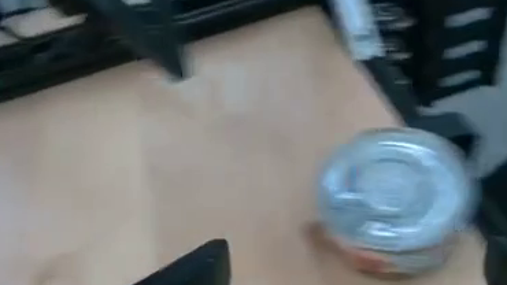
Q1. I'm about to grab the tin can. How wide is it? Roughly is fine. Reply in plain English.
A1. Side to side, the width of the tin can is about 3 inches.

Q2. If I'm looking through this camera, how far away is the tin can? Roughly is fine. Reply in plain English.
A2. From the lens, the tin can is about 10 inches away.

